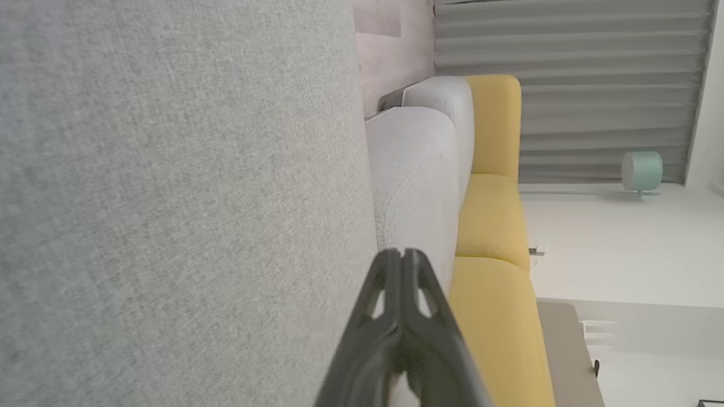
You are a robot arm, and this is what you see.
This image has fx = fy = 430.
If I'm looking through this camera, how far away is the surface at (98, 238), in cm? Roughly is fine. 13 cm
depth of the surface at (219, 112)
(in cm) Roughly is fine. 18 cm
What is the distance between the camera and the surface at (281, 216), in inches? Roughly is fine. 9 in
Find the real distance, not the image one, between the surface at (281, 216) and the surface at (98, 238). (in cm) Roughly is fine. 11 cm
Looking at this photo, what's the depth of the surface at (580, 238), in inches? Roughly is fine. 99 in
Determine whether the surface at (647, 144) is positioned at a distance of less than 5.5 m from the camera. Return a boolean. true
